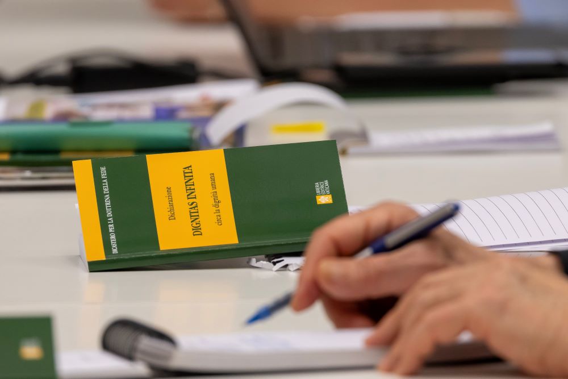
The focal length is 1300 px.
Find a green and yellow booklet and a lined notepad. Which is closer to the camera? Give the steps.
Green and yellow booklet: pixel (205, 202), depth ~ 83.0 cm
Lined notepad: pixel (461, 140), depth ~ 115.2 cm
Comparison: 83.0 < 115.2
Closer to the camera: green and yellow booklet
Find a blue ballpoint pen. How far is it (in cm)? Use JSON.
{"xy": [377, 247], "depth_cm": 70.3}
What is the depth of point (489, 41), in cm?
145.6
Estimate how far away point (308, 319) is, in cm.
76.4
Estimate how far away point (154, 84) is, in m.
1.367
